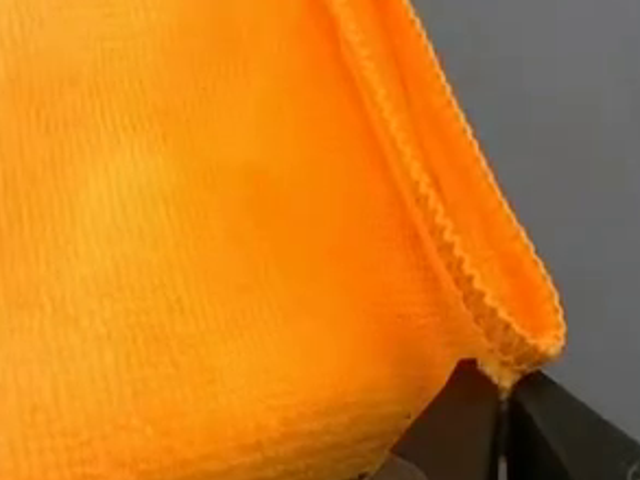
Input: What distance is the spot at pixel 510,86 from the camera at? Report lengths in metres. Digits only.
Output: 0.159
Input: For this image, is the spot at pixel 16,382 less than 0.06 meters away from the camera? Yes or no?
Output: No
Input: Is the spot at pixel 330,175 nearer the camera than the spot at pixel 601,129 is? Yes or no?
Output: Yes
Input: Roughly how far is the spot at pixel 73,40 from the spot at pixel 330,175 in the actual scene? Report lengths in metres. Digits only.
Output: 0.047
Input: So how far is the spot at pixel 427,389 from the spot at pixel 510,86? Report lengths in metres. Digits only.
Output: 0.080
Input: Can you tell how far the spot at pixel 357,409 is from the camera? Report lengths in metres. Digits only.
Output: 0.109
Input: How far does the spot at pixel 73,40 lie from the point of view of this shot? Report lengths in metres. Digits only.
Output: 0.126
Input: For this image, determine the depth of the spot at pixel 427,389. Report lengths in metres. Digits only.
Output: 0.112
